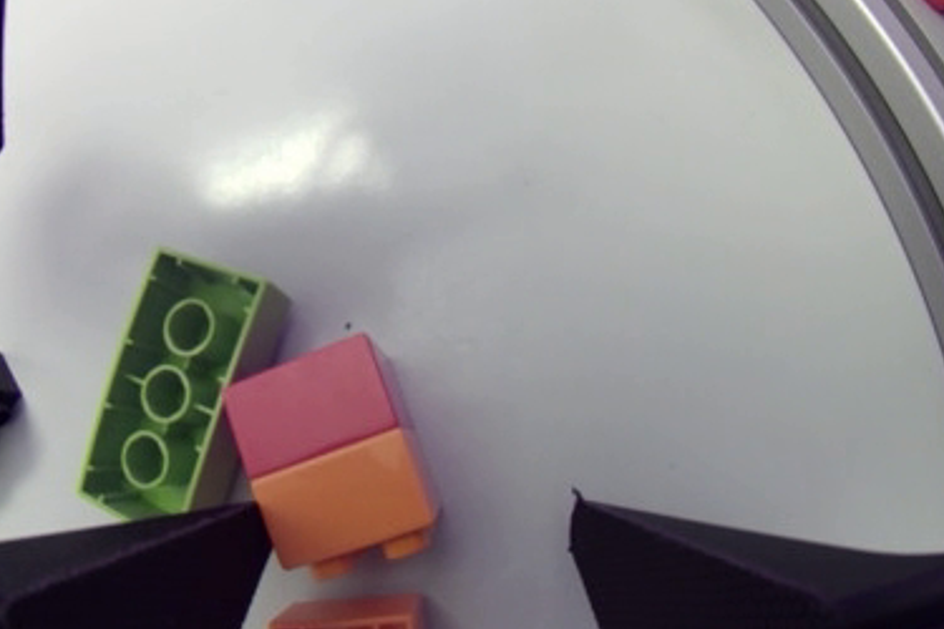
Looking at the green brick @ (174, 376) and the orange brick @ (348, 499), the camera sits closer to the orange brick.
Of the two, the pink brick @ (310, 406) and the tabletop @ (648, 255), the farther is the tabletop.
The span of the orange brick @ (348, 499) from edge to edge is 0.019 metres.
